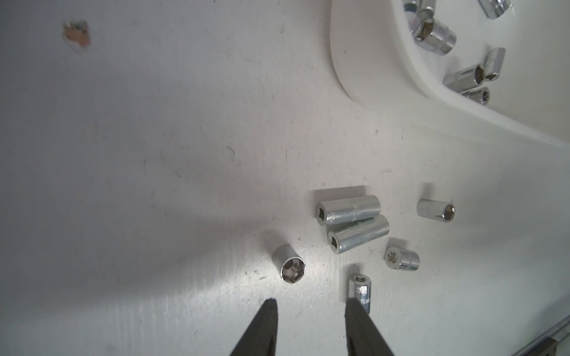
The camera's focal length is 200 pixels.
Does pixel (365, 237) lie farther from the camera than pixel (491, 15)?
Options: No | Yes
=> No
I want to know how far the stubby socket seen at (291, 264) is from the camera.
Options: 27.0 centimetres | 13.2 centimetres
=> 13.2 centimetres
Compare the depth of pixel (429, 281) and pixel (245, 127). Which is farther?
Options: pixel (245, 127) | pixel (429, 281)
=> pixel (429, 281)
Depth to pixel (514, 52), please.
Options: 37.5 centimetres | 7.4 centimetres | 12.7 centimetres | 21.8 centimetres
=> 21.8 centimetres
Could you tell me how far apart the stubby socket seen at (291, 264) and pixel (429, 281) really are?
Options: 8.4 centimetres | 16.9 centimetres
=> 16.9 centimetres
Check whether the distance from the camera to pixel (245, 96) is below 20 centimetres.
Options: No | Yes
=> Yes
